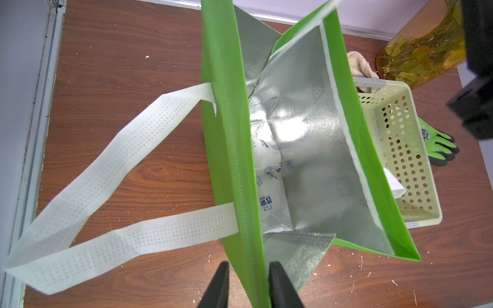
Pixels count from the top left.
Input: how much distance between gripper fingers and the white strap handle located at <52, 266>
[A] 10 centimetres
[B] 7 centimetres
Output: A
